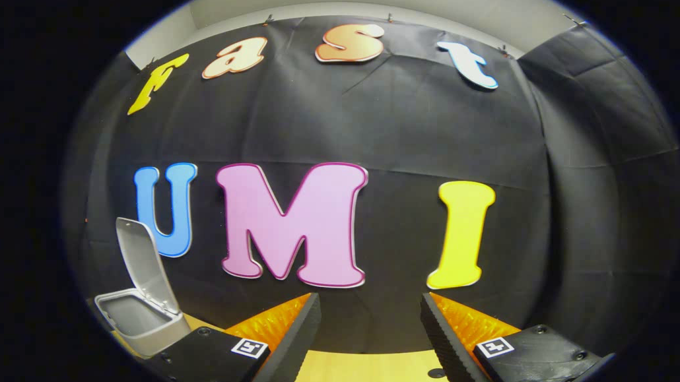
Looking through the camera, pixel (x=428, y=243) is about 41.6 cm away.
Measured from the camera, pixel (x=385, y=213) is 41.9 cm away.
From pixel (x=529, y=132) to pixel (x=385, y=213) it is 56.1 cm.
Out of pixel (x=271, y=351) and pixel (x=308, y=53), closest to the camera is pixel (x=271, y=351).
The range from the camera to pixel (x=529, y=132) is 43.7 cm.
